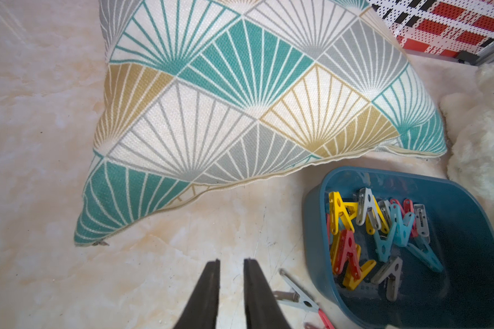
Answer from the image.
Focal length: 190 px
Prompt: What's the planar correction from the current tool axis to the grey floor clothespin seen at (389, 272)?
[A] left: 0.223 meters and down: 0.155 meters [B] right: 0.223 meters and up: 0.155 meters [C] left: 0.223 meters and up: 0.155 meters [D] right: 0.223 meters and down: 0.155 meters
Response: D

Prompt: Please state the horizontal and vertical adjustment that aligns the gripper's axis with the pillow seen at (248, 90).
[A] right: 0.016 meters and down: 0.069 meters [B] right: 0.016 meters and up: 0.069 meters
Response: B

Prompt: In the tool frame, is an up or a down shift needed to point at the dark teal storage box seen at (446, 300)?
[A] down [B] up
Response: A

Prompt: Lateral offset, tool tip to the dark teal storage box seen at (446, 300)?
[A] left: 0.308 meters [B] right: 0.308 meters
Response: B

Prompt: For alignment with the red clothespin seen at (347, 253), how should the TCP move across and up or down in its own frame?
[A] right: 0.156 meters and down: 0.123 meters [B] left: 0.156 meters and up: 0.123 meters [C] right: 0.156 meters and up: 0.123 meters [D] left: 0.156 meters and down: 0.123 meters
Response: A

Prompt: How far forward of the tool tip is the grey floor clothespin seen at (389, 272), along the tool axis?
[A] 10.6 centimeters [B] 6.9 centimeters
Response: A

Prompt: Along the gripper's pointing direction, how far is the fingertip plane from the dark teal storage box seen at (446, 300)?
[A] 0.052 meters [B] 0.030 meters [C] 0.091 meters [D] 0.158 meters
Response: C

